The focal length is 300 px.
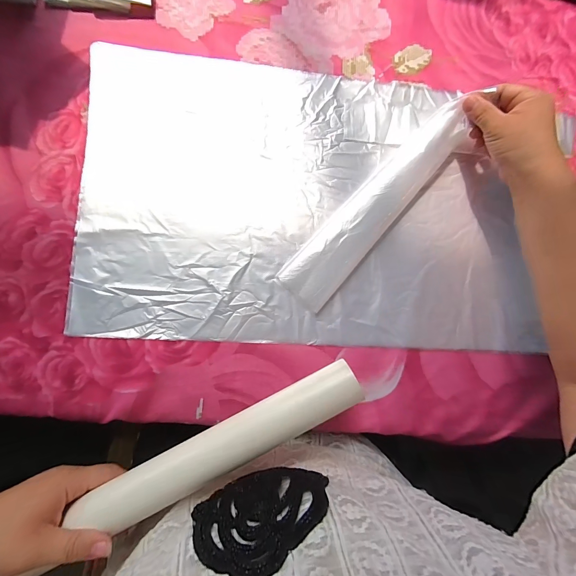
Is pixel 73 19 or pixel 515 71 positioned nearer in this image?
pixel 73 19

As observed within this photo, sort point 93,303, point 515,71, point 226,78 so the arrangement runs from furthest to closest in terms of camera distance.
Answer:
point 515,71 → point 226,78 → point 93,303

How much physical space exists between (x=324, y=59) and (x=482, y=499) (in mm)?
581

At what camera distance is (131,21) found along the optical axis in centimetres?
32.1

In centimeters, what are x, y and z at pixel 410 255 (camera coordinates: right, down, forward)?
(13.8, -3.6, 33.4)

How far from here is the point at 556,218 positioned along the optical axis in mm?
267

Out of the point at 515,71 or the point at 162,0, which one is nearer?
the point at 162,0

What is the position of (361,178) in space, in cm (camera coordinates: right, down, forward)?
(8.3, -12.4, 33.6)

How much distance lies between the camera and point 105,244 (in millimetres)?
302

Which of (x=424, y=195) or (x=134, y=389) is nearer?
(x=134, y=389)

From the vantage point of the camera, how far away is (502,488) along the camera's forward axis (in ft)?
1.230

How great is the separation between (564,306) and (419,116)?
249 mm

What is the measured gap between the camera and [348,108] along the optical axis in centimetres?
34.0

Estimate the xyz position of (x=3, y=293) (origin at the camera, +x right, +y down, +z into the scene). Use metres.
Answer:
(-0.277, 0.005, 0.290)

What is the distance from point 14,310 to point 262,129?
1.015 ft

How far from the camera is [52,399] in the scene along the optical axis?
0.955 ft

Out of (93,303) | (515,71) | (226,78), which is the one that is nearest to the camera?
(93,303)

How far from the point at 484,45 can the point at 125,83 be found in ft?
1.388

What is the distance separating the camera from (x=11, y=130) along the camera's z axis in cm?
29.5

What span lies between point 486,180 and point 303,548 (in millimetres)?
402

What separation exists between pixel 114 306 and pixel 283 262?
0.178 meters

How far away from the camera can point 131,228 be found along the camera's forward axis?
306mm

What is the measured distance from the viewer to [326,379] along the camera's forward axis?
0.839 ft
